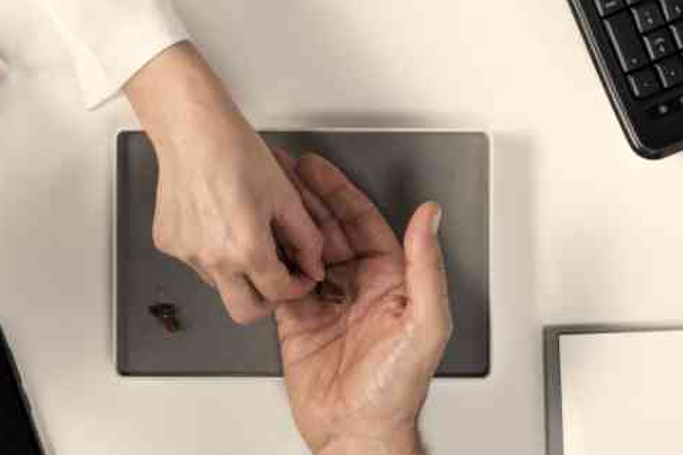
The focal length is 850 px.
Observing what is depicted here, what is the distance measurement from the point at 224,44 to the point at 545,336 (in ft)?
1.11

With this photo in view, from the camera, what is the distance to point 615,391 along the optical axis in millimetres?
653

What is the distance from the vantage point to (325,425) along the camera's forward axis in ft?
2.10

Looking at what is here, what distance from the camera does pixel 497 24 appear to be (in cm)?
67

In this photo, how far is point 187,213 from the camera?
580mm

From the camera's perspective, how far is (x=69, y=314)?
0.65 meters

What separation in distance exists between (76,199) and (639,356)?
0.45 meters

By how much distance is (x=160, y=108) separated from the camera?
1.94ft

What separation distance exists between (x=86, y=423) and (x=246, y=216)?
23 cm

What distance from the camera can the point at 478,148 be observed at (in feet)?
2.16

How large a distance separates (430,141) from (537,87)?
0.10 metres

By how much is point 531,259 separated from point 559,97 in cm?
13

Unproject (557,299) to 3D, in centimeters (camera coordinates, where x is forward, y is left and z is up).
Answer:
(67, -17, -6)

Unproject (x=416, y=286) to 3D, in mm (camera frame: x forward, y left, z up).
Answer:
(593, -52, -41)

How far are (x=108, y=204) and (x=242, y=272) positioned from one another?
0.47 ft

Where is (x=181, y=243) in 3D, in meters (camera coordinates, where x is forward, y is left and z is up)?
(0.59, 0.11, -0.01)

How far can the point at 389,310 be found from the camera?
2.15ft

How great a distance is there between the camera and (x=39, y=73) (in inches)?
25.7
